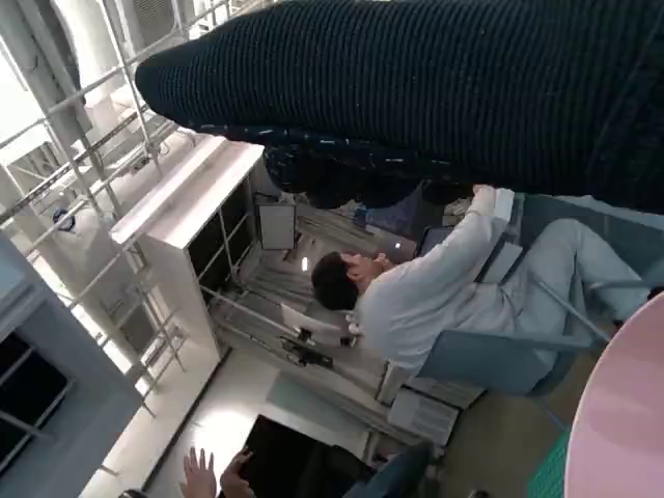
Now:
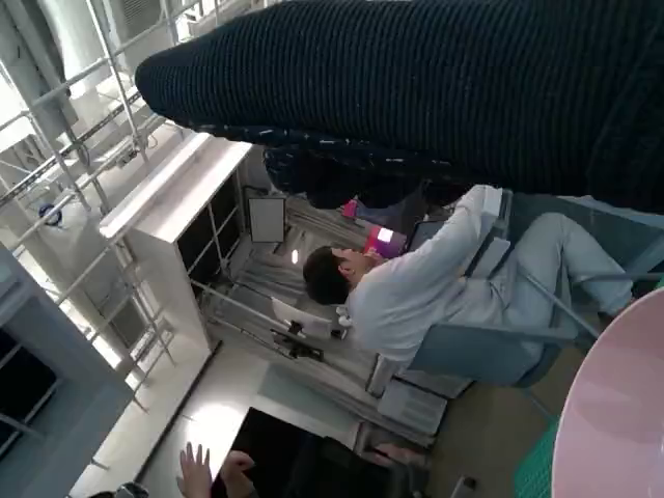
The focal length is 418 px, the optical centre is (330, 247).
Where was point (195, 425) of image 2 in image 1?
[203, 432]
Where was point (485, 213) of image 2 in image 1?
[495, 218]
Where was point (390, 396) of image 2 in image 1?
[400, 406]
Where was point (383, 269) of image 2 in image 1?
[392, 274]
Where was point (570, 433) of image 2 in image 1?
[584, 438]
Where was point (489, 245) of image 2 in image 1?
[500, 250]
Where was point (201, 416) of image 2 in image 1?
[210, 423]
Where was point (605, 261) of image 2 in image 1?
[621, 268]
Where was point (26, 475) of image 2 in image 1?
[36, 479]
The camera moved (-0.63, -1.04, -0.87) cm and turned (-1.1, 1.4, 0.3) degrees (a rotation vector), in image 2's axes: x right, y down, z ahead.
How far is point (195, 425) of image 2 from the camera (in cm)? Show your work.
In image 1: (203, 432)
Lens distortion: small
Without the rotation = (203, 432) rotated by (1.1, -1.4, -0.3) degrees = (194, 425)
Disparity in x = 194 - 195 = -1 px, too small to triangulate
Depth: about 414.3 cm
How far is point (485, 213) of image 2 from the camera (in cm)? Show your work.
In image 1: (495, 218)
Lens distortion: small
Without the rotation = (495, 218) rotated by (1.1, -1.4, -0.3) degrees = (483, 209)
Disparity in y = 209 - 213 = -4 px, too small to triangulate
Depth: about 129.4 cm
